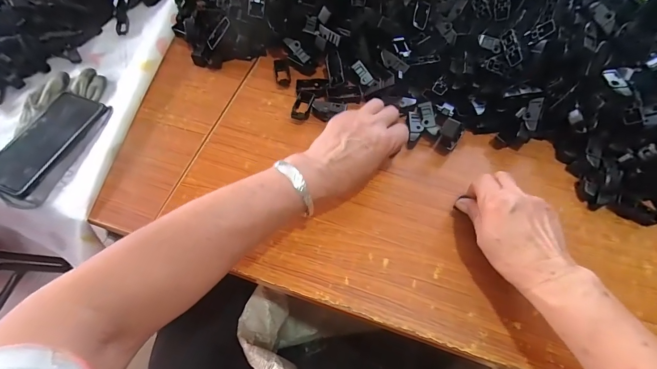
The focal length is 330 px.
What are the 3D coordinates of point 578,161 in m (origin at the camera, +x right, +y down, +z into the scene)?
(0.315, -0.028, 0.410)

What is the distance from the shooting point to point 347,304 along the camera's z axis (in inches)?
13.76

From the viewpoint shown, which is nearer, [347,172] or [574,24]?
[347,172]

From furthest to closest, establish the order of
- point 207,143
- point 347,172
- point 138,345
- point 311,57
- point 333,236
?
point 311,57 > point 207,143 > point 333,236 > point 347,172 > point 138,345

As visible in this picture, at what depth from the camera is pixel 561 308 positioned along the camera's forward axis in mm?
267

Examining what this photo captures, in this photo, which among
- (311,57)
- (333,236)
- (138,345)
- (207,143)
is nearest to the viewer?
(138,345)

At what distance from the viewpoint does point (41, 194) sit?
40.8cm

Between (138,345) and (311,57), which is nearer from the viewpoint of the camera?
(138,345)

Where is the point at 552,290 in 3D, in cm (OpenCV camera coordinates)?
(18.9, 8.9, 27.5)

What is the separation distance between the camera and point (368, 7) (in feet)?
1.558

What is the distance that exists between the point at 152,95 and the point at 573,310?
56.7 cm

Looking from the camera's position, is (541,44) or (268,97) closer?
(541,44)

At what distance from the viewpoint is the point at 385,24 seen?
47.7 centimetres

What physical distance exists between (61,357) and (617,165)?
55.0 centimetres

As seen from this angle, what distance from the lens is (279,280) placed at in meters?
0.361

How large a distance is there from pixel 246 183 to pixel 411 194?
0.213 m

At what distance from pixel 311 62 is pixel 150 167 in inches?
11.01

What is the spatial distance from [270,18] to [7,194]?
0.414m

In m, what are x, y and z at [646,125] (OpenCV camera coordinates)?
(0.368, -0.068, 0.376)

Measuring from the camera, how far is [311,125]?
468 mm

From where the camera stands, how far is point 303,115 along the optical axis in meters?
0.460

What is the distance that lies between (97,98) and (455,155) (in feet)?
1.710

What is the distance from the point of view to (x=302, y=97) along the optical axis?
1.545 feet
